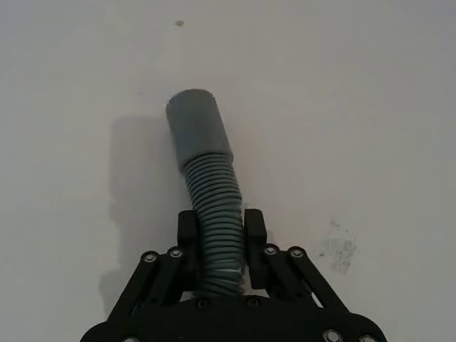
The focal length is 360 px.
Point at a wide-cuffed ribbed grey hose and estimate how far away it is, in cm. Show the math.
Location: (207, 177)
Opposite edges: (190, 196), (239, 188)
Size in pixels = √((239 - 190)² + (196 - 188)²) = 50 px
Physical size ≈ 2.4 cm
Distance = focal length × physical size / size in pixels = 360 × 2.4 / 50 = 17.3 cm
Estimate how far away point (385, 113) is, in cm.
20.0
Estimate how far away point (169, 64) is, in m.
0.219
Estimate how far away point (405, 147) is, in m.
0.192
